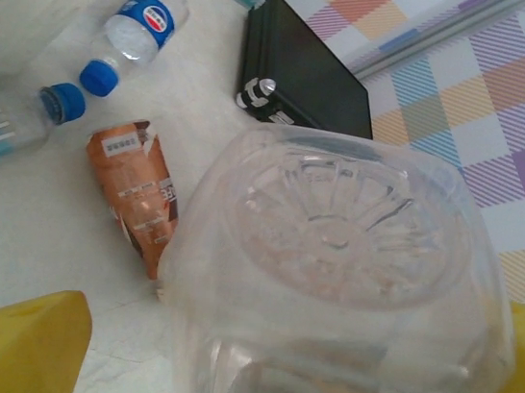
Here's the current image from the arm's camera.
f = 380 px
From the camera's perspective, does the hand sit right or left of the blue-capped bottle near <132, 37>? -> right
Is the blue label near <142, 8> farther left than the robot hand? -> yes
